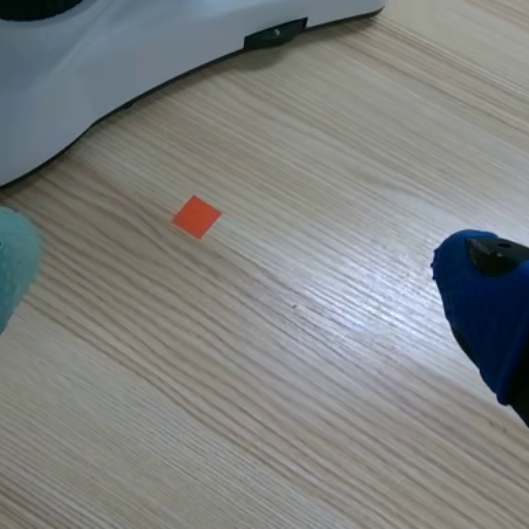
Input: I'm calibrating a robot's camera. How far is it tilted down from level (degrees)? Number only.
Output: 70
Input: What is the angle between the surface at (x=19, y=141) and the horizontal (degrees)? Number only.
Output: 80
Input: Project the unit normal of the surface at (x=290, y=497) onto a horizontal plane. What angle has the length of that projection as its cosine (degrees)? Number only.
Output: 90
